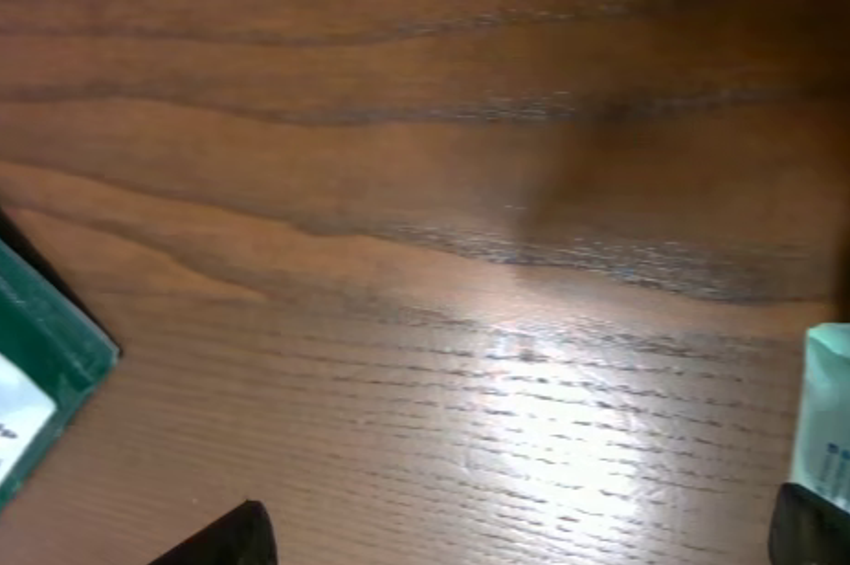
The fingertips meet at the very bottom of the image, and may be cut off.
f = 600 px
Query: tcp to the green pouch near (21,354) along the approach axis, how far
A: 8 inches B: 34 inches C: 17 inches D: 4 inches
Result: D
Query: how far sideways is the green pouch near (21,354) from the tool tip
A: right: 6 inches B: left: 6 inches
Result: B
